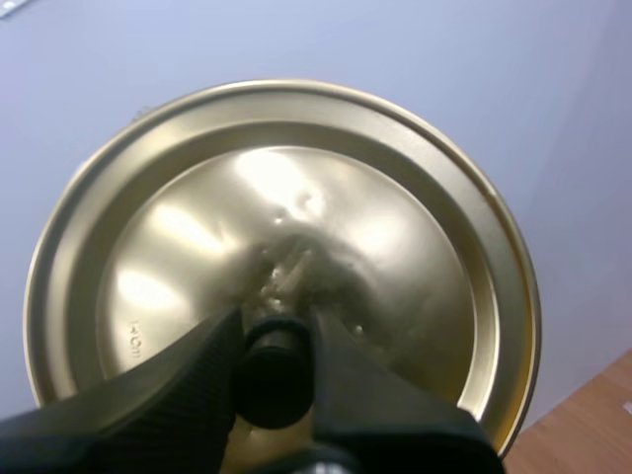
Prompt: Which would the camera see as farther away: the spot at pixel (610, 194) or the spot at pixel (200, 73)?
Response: The spot at pixel (610, 194)

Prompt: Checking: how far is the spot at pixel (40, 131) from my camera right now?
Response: 34.2 cm

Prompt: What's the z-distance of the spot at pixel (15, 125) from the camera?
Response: 33.6 cm

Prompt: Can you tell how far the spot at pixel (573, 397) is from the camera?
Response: 60.4 cm

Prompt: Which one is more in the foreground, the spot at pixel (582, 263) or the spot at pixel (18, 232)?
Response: The spot at pixel (18, 232)

